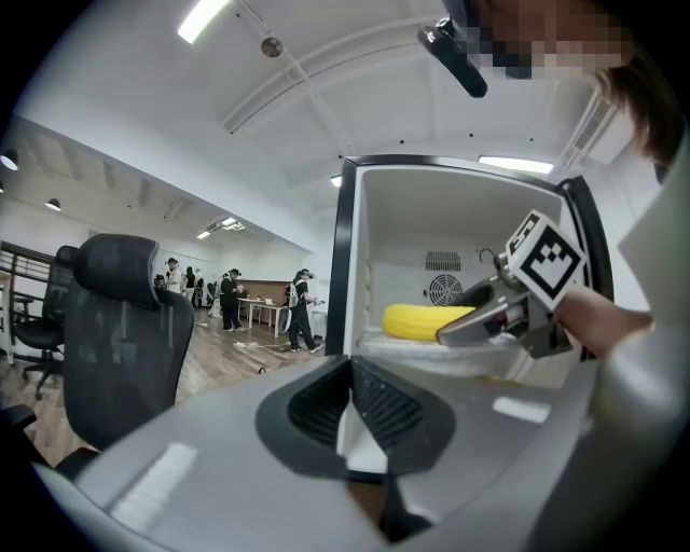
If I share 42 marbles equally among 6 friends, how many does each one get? Each friend gets 7 marbles.
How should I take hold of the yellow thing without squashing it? Gently, around its middle
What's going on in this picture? A gripper is reaching toward a yellow object inside an open white-lined compartment, with an office chair and several people in the room behind.
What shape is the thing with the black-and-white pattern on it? Like a cube
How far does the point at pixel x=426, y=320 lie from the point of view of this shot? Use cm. About 20.9 cm.
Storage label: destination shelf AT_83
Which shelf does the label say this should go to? AT_83
